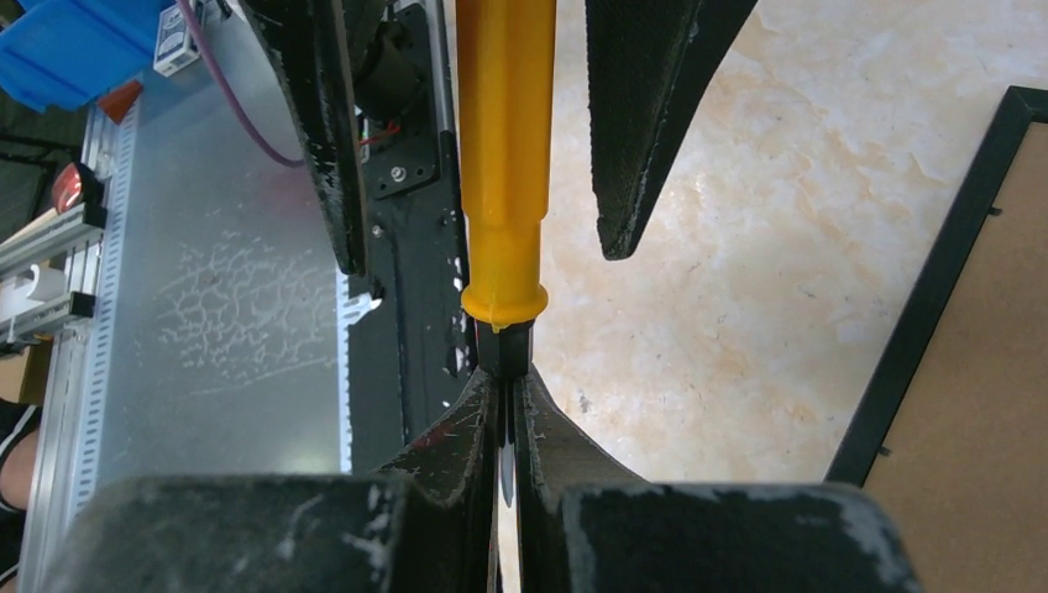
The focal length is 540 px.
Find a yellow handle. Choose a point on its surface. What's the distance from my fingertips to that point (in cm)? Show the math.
Where the fingertips would meet: at (510, 374), depth ≈ 14.9 cm
Yellow handle: at (507, 27), depth ≈ 8.8 cm
Forward = object depth − fingertip depth = 8.8 − 14.9 = -6.1 cm
Right of the fingertips ≈ 0.1 cm
Down from the fingertips ≈ -6.5 cm
Total distance = √(forward² + right² + down²) = √((-6.1)² + 0.1² + (-6.5)²) = 8.9 cm
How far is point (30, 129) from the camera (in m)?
2.31
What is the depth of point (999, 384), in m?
0.27
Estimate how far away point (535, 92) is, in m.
0.09
